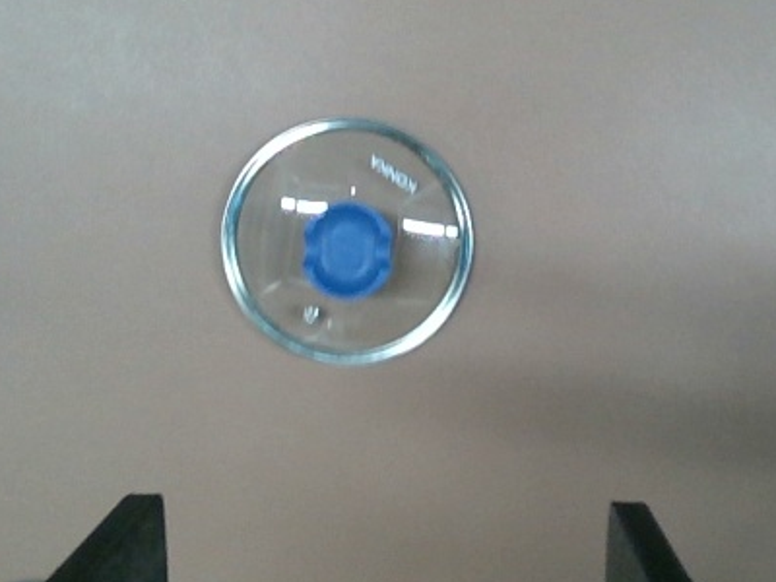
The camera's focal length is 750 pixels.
Measured from the fingertips, the blue knob is 12 inches away.
